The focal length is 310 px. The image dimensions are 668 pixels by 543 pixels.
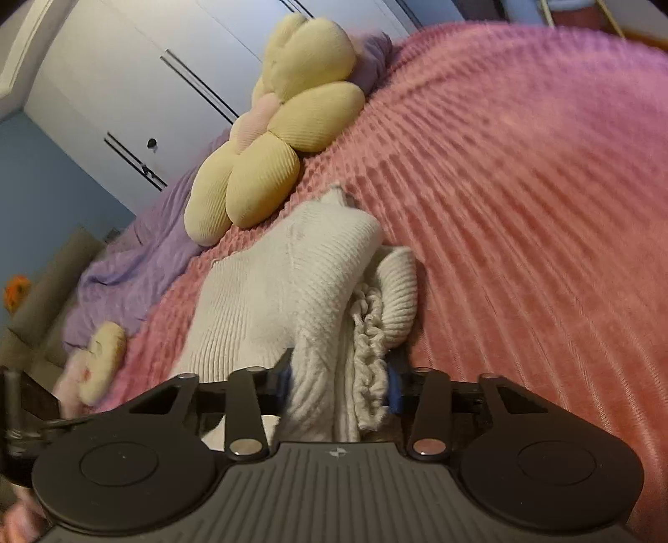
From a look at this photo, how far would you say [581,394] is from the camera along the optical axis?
0.08 metres

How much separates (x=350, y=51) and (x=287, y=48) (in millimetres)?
125

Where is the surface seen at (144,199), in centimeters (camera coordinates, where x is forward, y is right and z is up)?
(208.2, -155.5, 66.0)

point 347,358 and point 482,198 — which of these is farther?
point 482,198

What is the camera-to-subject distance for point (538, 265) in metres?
0.12

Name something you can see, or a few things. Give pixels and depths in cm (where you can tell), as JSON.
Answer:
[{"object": "sweater", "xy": [267, 292]}, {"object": "purple blanket", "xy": [138, 267]}, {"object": "yellow flower-shaped cushion", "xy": [272, 158], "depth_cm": 44.9}, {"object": "small plush", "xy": [99, 359], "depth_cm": 62.3}]

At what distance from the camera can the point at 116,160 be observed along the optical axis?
1.82 metres

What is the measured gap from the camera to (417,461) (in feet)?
0.17

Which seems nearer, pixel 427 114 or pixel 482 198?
pixel 482 198

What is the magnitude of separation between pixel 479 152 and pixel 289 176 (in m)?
0.30

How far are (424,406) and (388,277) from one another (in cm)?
8.2

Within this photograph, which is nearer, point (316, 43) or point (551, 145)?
point (551, 145)

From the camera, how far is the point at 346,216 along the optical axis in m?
0.17

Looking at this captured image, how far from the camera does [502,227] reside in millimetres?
152

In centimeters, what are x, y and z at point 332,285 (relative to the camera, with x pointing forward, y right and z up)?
(13.7, -0.3, -0.2)

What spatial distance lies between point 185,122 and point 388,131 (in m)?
2.01

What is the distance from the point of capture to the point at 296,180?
448 millimetres

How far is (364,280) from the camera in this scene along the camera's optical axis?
154 millimetres
